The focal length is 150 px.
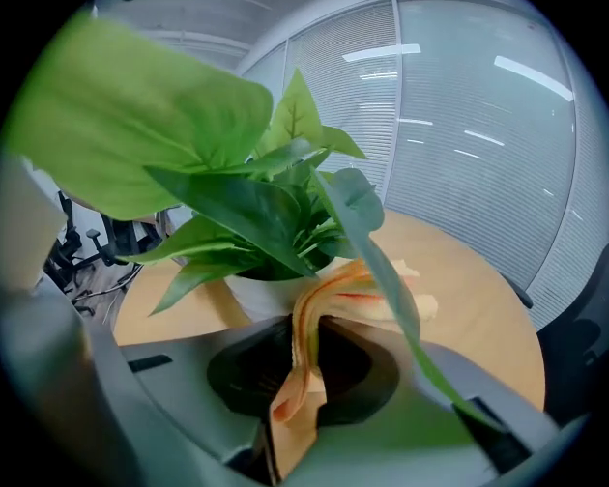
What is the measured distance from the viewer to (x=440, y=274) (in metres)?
0.259

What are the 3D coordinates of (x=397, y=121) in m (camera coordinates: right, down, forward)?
(0.529, -0.696, 0.600)

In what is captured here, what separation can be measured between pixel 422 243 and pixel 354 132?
0.844 metres

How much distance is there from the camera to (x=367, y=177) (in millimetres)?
849

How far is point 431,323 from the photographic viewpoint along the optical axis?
16.1cm

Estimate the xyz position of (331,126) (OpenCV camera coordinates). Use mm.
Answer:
(192, -855, 888)

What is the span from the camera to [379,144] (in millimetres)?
726

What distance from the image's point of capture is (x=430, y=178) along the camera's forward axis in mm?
600

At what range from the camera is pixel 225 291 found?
206mm

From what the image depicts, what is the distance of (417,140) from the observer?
578 millimetres

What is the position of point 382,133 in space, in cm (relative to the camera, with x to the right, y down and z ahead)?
(46.3, -65.5, 69.0)

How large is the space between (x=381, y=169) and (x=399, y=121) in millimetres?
311

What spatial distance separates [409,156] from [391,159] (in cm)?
10.8

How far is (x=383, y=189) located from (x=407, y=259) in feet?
2.179

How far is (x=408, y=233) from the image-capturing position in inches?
17.61

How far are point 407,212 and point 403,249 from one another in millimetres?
567

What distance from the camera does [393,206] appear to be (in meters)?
0.799

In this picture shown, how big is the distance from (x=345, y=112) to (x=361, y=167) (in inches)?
16.37
